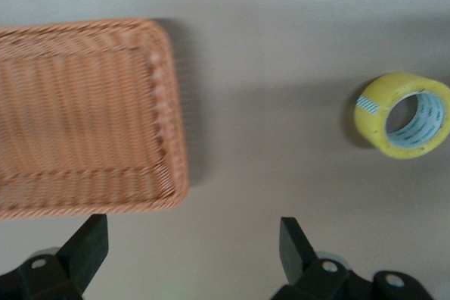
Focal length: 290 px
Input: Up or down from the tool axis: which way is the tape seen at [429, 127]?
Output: up
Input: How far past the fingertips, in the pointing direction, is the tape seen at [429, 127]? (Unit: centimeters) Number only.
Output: 23.4
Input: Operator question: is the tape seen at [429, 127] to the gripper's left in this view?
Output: Nope
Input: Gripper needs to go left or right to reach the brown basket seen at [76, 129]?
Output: left
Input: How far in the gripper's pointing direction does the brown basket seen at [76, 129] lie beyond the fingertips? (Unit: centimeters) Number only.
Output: 25.4
